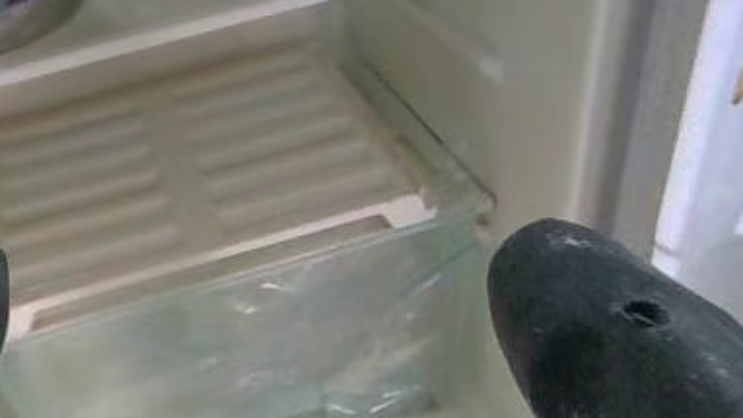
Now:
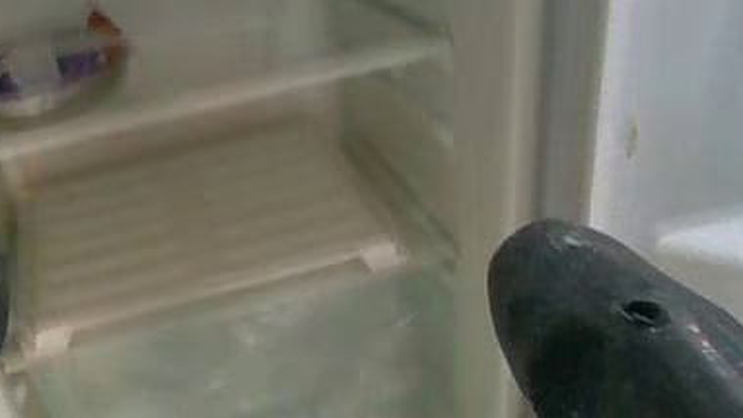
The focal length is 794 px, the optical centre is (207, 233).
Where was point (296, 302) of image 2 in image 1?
[304, 266]
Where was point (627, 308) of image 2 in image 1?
on the gripper
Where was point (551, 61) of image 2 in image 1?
out of view
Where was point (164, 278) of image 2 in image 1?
[145, 241]
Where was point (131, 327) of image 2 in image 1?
[106, 303]
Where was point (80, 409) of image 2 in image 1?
[50, 395]
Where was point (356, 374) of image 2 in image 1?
[370, 342]
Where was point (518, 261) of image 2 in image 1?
on the gripper
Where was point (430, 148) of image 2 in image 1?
[467, 79]
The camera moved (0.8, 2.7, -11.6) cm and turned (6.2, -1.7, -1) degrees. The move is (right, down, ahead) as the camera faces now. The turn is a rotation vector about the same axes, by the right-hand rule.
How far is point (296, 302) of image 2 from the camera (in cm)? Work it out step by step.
Same point in image 1: (304, 266)
Lens distortion: small
With the camera's turn undone = (304, 266) rotated by (-6.2, 1.7, 1) degrees = (328, 355)
Disparity in y = 355 - 302 = 53 px
Pixels from centre = 355 - 233 = 122 px
Depth = (focal length * move down - pixels from centre * move ahead) / disparity = (794 * 2.7 - 122 * (-11.6)) / 53 = (2143.8 - (-1415.2)) / 53 = 3559 / 53 = 67.2 cm
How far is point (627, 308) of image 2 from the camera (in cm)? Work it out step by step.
Same point in image 1: it moves with the camera, so can't triangulate
Depth by eye ≈ 7.6 cm
